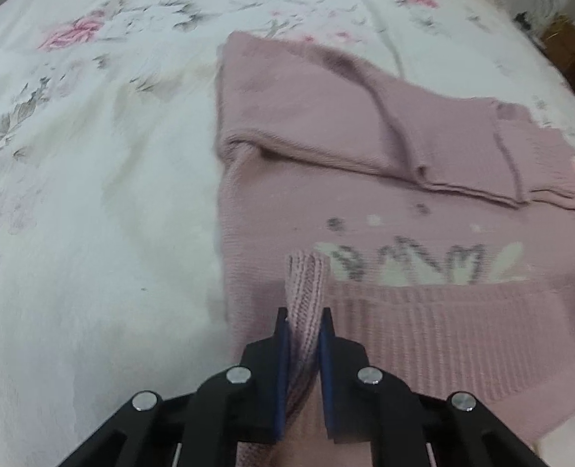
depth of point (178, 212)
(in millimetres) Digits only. 180
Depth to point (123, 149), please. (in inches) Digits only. 7.6
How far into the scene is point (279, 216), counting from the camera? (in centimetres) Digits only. 19.3
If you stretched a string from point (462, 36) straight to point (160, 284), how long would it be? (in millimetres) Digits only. 681
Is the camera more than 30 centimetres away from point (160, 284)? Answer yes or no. No
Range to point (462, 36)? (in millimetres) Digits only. 455
